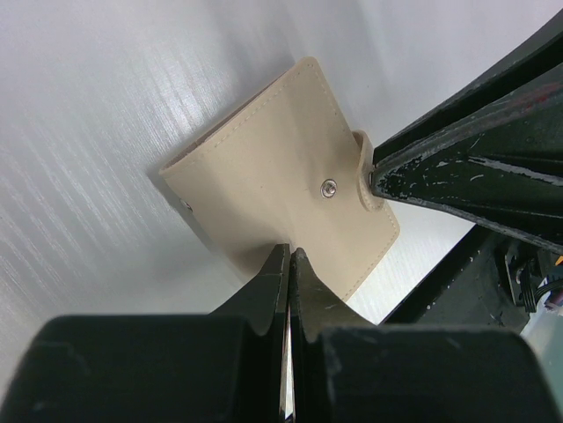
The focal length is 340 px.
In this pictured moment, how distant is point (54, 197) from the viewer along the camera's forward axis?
0.369 ft

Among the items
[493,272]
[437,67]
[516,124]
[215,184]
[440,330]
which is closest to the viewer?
[440,330]

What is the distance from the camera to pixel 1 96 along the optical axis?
0.102 metres

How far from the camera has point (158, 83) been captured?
12.5 centimetres

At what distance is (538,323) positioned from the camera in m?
0.341

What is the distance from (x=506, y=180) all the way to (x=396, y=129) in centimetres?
8.9

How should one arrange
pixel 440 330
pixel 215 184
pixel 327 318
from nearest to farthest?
pixel 440 330
pixel 327 318
pixel 215 184

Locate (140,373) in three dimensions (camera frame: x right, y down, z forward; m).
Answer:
(-0.013, 0.014, 0.031)

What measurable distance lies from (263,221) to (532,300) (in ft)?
0.964

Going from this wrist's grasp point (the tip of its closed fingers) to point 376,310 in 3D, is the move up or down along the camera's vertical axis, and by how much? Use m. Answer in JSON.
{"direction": "down", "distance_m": 0.041}

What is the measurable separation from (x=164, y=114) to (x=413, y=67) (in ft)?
0.474

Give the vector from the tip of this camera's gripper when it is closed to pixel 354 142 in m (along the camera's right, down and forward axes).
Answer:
(0.031, -0.051, 0.010)

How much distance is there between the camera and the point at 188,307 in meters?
0.143

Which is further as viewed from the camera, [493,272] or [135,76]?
[493,272]

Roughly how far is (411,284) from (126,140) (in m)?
0.187

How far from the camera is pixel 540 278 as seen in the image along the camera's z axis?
308mm

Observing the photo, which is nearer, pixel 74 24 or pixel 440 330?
pixel 440 330

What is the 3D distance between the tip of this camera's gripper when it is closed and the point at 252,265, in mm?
16

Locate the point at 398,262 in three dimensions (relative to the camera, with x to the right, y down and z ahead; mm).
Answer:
(69, 31, 213)

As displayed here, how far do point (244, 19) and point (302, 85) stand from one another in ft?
0.115

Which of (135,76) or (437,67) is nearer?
(135,76)

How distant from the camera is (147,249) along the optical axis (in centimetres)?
13.1

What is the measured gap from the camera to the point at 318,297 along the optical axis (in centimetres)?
9.1

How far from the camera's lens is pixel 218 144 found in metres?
0.124

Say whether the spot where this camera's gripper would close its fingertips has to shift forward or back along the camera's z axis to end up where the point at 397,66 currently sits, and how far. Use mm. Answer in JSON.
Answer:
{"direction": "forward", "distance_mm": 39}

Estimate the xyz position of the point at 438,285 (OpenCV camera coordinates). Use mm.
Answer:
(107, 52, 239)

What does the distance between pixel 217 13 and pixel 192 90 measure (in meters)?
0.032
